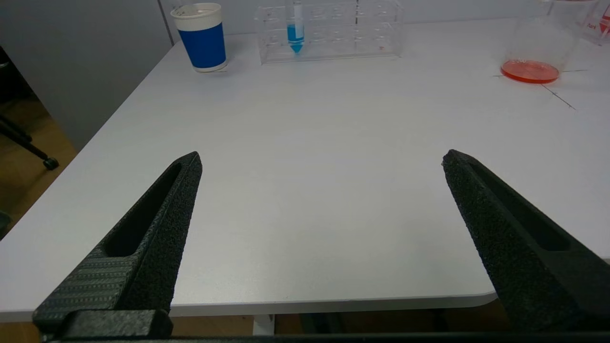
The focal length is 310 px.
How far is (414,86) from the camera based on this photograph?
16.78 inches

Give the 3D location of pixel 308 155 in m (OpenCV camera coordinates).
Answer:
(0.007, -0.015, 0.331)

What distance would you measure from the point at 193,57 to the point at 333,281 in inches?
17.32

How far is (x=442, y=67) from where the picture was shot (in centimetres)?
46.8

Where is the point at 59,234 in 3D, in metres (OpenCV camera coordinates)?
(-0.218, 0.058, 0.274)

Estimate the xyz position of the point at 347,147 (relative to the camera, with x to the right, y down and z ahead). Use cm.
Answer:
(4.9, -2.4, 33.6)

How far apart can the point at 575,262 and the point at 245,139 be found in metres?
0.323

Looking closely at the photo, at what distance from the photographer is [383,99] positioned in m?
0.405

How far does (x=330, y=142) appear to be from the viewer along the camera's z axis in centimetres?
34.5

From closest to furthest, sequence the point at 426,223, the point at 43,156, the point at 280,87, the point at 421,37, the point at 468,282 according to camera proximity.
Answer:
the point at 468,282 → the point at 426,223 → the point at 280,87 → the point at 421,37 → the point at 43,156

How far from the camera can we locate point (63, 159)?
162.9cm

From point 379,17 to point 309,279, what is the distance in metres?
0.579

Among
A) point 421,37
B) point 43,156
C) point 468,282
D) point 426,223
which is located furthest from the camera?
point 43,156

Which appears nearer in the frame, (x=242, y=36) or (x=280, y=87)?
(x=280, y=87)

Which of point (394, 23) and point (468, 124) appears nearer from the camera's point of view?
point (468, 124)

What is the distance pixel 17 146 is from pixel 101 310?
2.345 metres

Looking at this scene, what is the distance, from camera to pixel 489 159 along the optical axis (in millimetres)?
304

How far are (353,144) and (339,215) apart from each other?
0.337ft

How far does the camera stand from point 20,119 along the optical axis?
6.589ft

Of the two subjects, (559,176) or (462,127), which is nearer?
(559,176)

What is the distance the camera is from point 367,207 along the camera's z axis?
27.1 centimetres

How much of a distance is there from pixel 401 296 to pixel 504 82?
1.179 ft

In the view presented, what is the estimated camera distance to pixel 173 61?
0.568m
